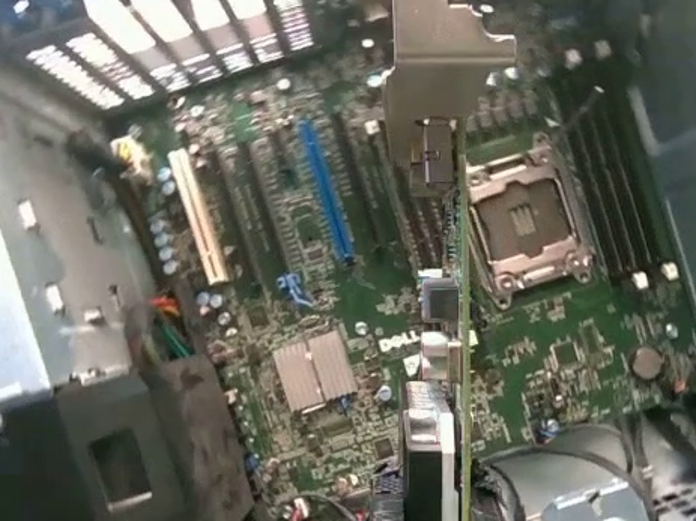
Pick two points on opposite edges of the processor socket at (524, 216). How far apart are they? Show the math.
Real span ≈ 8.4 cm
Opposite edges: (507, 158), (544, 282)
Apparent span = √((544 - 507)² + (282 - 158)²) = 129 px
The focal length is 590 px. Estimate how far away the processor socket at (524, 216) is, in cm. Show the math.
Depth = focal length · real span / apparent span = 590 · 8.4 / 129 = 38.4 cm
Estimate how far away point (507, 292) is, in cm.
38.2
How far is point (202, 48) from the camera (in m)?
0.33
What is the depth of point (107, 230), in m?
0.34
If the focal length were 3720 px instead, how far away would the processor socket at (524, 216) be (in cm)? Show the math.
Depth = focal length · real span / apparent span = 3720 · 8.4 / 129 = 242.2 cm
